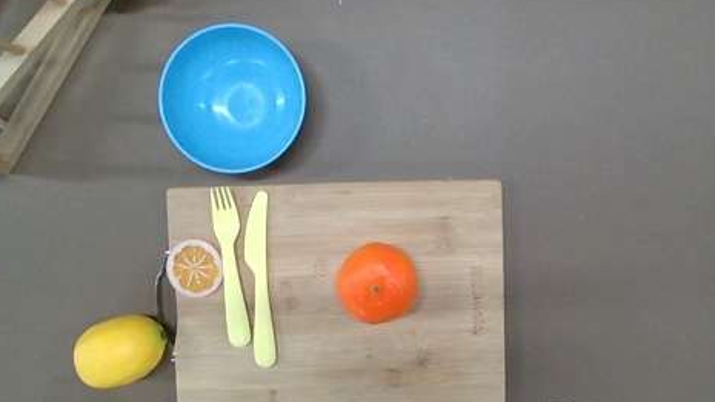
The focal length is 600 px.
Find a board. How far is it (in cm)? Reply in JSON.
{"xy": [419, 373], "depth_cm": 58.9}
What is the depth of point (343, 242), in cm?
58.3
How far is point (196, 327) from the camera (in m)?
0.589
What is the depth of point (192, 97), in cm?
56.1
